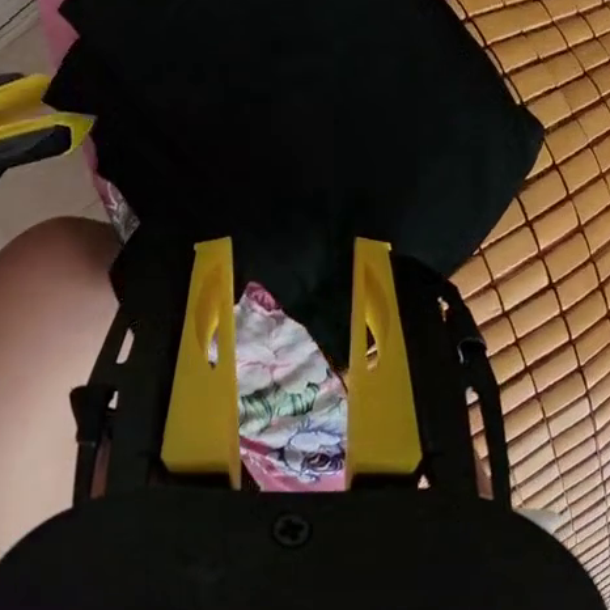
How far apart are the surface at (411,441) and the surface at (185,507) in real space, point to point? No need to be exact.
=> approximately 4cm
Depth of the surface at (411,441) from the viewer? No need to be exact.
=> approximately 7cm
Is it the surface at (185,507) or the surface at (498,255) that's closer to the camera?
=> the surface at (185,507)
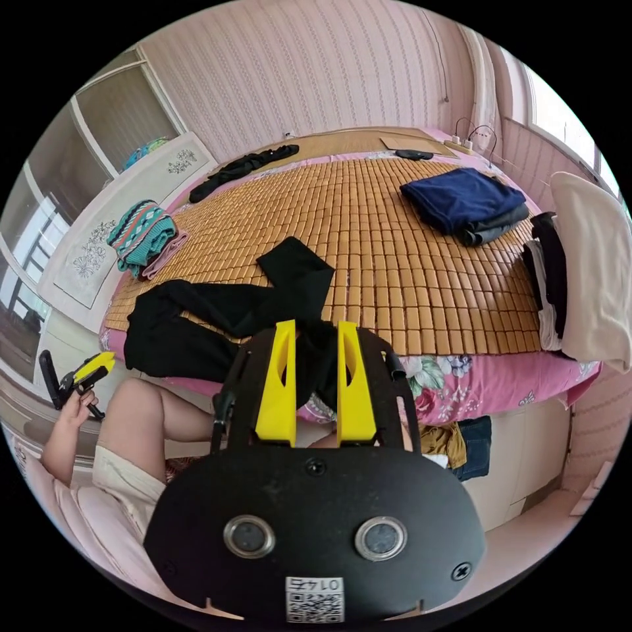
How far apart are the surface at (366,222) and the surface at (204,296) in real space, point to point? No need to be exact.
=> approximately 45cm
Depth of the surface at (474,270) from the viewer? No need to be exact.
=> approximately 29cm
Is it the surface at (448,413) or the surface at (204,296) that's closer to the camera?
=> the surface at (448,413)
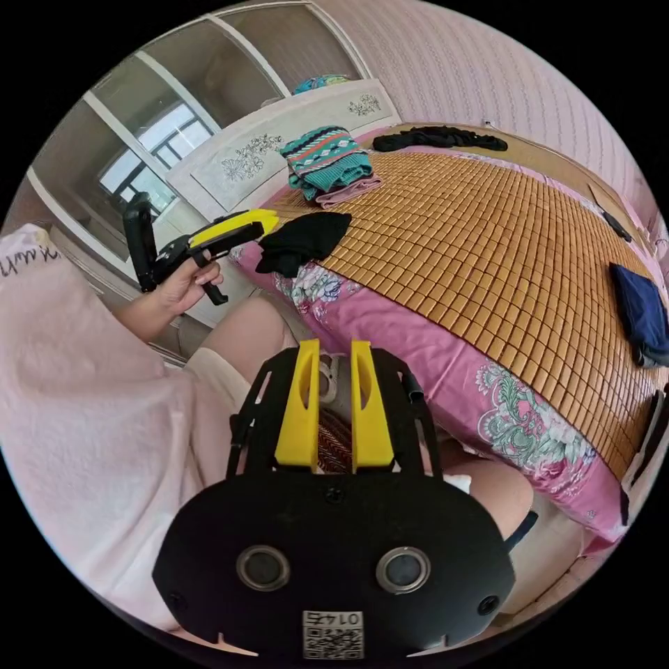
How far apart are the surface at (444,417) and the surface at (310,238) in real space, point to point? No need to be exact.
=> approximately 57cm
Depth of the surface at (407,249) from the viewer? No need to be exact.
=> approximately 42cm
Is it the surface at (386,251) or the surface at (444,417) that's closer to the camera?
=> the surface at (444,417)
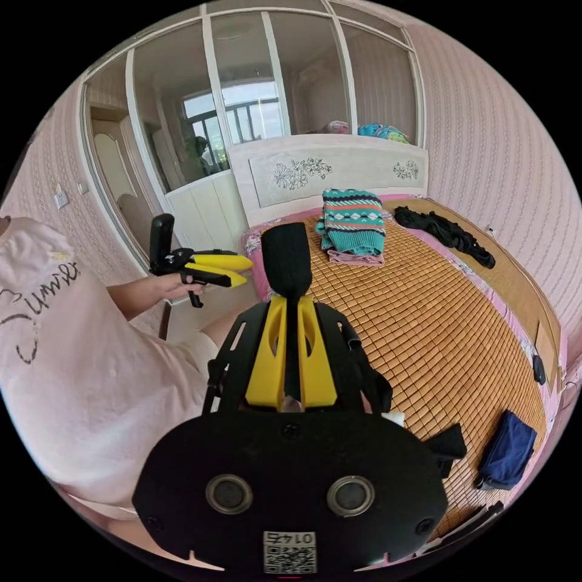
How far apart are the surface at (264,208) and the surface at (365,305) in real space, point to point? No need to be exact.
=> approximately 95cm
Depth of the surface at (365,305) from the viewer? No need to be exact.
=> approximately 59cm
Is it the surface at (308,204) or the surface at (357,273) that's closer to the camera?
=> the surface at (357,273)
